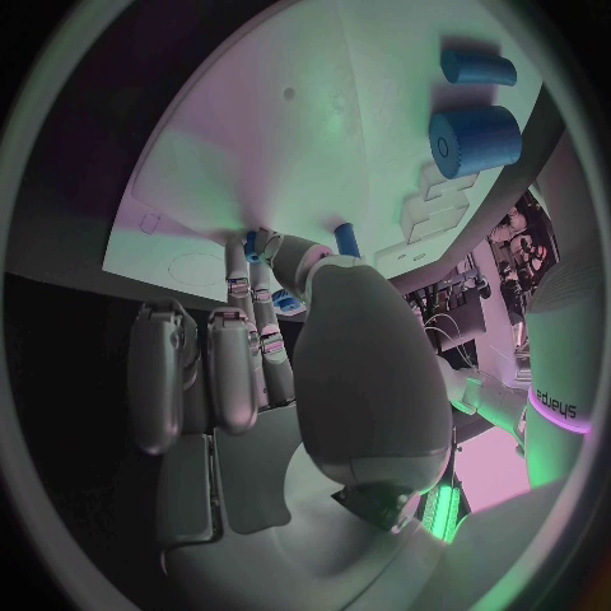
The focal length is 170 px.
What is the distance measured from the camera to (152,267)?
0.408 ft

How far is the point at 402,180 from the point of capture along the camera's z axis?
106 millimetres

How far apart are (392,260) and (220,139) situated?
0.814 ft

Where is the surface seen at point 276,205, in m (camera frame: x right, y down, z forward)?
(-0.016, -0.052, 0.105)

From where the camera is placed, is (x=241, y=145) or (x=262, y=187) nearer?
(x=241, y=145)

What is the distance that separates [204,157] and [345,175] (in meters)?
0.081

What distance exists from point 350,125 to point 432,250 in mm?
260

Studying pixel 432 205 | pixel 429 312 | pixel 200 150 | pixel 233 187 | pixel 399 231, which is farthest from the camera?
pixel 429 312

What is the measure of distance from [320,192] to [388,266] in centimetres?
20.1

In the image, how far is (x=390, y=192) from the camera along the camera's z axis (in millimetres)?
118

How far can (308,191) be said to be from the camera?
0.101 metres

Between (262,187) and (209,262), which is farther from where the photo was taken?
(209,262)

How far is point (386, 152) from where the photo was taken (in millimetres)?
85

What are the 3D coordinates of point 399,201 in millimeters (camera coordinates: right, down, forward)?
(89, -75, 129)

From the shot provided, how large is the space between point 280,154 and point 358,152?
0.145ft

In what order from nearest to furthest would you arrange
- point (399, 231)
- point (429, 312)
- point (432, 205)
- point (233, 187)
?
point (233, 187)
point (432, 205)
point (399, 231)
point (429, 312)

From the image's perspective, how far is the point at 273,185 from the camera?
9.0cm

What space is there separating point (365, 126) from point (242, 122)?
0.064 metres

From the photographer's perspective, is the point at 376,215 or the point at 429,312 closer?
the point at 376,215

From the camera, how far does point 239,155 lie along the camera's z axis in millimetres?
68

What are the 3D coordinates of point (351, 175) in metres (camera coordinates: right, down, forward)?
(0.033, -0.067, 0.095)

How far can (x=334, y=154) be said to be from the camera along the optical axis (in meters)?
0.080

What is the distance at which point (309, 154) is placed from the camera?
0.078 meters
